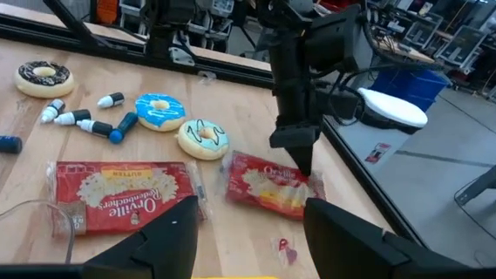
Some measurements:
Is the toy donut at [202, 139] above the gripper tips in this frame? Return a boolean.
true

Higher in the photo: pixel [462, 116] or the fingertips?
pixel [462, 116]

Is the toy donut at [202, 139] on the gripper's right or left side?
left

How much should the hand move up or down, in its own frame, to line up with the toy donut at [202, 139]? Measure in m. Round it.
down 0.07 m

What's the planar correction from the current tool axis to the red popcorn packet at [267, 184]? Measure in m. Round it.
right 0.05 m / down 0.12 m

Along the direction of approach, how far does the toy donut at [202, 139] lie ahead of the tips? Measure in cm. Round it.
32 cm

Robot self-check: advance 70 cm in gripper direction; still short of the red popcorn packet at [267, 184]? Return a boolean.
false

